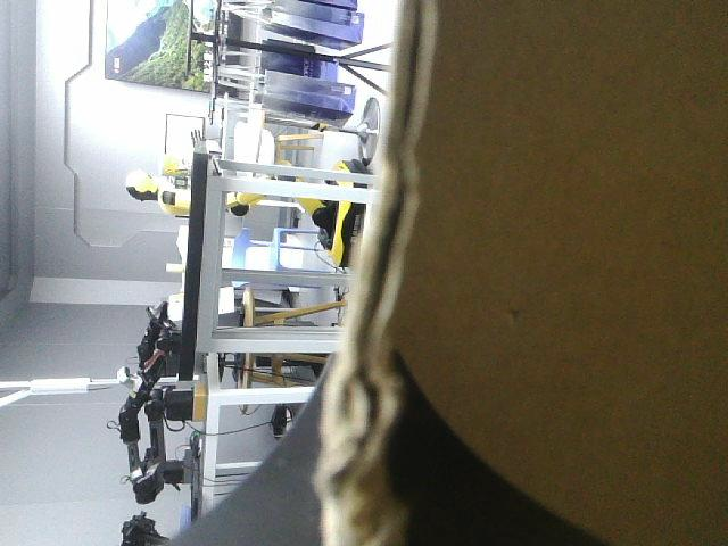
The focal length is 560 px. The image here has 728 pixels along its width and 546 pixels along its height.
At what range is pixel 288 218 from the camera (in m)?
5.627

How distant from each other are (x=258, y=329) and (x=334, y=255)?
1527 millimetres

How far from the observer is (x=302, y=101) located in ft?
7.516

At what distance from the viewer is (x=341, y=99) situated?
2303 mm

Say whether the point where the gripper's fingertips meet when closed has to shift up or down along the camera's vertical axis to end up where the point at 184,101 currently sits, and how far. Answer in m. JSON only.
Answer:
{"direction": "up", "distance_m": 1.546}

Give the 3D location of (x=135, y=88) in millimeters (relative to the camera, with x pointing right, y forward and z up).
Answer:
(-2297, 5828, 1618)

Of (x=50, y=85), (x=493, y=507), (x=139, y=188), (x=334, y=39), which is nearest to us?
(x=493, y=507)

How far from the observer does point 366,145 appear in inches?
152.22

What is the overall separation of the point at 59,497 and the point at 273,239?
259.1cm

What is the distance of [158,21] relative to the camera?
5.791m

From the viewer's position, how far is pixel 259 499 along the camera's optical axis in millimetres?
68

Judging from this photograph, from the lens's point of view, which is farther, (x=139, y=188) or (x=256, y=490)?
(x=139, y=188)

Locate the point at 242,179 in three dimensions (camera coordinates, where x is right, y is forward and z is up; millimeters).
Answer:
(-392, 1893, 223)

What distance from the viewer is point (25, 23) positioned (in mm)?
5426

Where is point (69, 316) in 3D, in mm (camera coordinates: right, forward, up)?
(-2783, 5459, -688)

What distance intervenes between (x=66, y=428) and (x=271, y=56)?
353.8 centimetres

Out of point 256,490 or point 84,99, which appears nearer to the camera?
point 256,490

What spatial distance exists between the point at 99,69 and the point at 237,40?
13.355 feet

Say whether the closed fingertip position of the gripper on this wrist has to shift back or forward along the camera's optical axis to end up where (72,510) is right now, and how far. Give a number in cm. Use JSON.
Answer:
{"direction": "forward", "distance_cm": 367.7}

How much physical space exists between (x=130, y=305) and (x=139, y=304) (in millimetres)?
102

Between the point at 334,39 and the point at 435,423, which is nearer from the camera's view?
the point at 435,423

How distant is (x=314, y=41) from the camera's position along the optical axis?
7.531ft

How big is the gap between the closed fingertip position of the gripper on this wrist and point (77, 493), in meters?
4.558

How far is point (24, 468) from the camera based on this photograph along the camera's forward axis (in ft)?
13.109

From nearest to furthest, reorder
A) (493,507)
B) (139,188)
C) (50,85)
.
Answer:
(493,507)
(139,188)
(50,85)

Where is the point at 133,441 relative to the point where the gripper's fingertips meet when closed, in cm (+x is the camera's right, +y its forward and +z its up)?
(-78.2, 184.2, -64.9)

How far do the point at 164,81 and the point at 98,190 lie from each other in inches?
52.16
